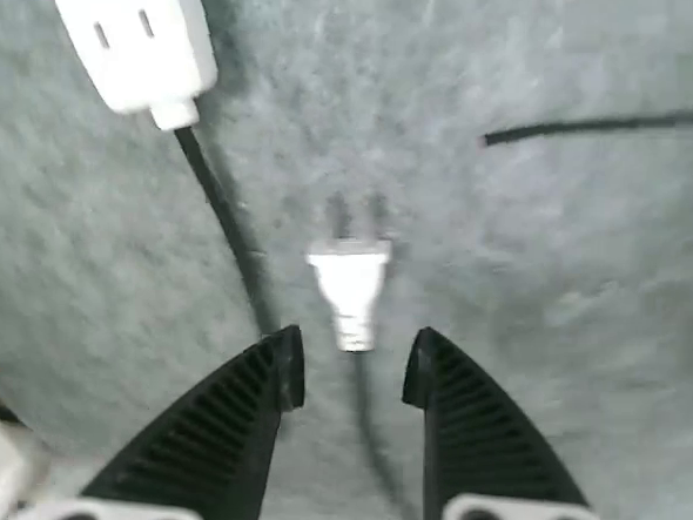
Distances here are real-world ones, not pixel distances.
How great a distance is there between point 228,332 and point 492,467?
125 millimetres

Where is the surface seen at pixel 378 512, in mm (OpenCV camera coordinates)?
(14, 111, 233)

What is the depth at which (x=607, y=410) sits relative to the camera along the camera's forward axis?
19.8 cm

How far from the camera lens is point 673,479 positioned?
21.2 centimetres

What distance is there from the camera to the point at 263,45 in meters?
0.15

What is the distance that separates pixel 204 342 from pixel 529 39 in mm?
144

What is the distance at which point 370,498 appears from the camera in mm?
229

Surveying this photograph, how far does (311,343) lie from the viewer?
193 millimetres

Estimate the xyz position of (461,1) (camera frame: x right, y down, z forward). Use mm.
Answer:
(30, -68, 139)

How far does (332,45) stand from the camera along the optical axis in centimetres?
14.6

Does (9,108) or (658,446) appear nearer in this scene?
(9,108)

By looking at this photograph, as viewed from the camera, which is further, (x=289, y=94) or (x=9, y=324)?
(x=9, y=324)

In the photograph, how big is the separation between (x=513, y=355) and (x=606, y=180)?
0.07 meters

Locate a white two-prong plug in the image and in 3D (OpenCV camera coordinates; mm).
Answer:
[350,279], at (1, 6, 170)

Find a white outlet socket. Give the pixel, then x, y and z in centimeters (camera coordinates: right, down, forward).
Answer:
[136, 36], at (-5.1, -5.5, 13.1)

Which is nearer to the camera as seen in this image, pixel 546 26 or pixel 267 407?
pixel 267 407

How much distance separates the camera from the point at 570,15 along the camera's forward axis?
0.14 m

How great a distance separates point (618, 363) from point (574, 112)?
0.09m

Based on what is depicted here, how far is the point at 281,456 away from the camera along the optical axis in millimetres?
221
